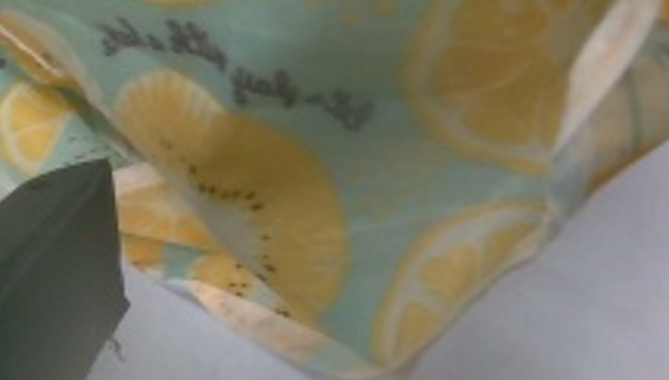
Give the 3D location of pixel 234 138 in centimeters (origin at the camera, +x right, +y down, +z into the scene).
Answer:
(-1.2, -0.6, 8.4)

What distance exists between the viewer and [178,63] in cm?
8.2

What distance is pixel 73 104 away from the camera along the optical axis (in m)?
0.161

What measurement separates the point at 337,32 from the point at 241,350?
4.60 inches

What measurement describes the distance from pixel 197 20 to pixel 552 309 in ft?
0.404

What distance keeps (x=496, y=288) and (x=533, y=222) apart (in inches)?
3.64

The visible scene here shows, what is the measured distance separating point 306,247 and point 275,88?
21mm

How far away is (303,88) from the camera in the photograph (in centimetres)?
8.6

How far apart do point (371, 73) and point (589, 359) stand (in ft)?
0.389

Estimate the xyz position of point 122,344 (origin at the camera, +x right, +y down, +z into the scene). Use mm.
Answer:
(-55, 40, 181)

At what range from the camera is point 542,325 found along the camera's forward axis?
0.171 meters

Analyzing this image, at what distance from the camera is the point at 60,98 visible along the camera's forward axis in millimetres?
162

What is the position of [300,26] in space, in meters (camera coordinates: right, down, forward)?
(-0.004, -0.019, 0.080)

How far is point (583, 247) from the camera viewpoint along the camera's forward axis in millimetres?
171

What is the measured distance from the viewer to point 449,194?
3.26 inches

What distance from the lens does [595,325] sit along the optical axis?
6.67 inches

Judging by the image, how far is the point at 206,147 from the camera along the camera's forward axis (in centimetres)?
8.5

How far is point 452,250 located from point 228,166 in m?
0.030

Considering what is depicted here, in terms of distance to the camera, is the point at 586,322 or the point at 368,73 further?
the point at 586,322
